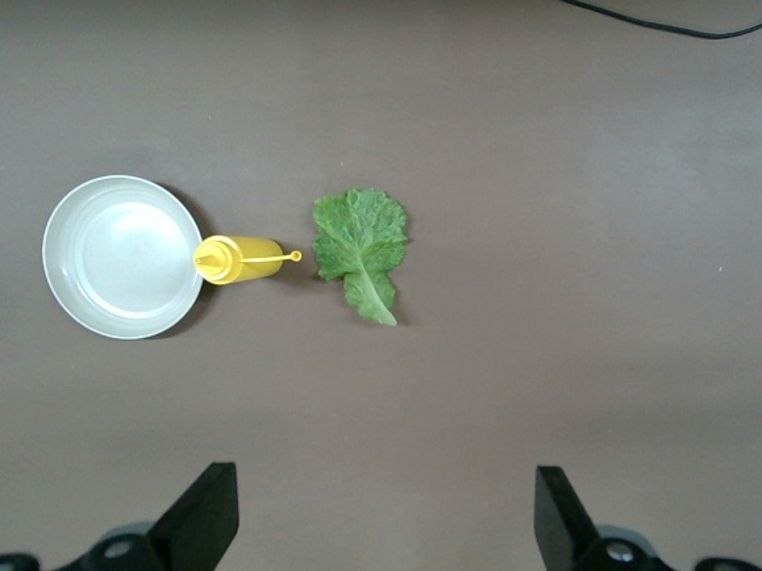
In a pixel editor, which arrow, left or right, would you hold to drag a marker placed on the green lettuce leaf near (361,241) over to the yellow bottle near (224,258)?
Answer: Left.
In image terms, which way, right or left, should the gripper shift to go from the yellow bottle near (224,258) over to the green lettuce leaf near (361,241)?
Answer: Right.
Would the off-white plate near (121,238) get closer to the centre if the camera's view shifted right?
Answer: No.
